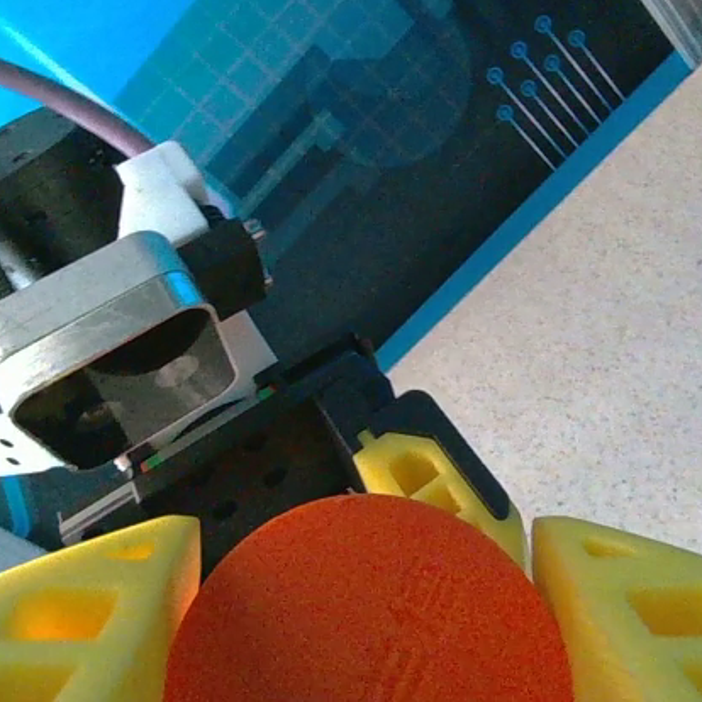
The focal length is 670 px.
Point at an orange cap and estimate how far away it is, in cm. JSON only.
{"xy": [370, 599], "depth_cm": 7.9}
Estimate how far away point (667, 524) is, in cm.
40.0
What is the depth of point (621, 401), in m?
0.486
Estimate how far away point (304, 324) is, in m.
0.801
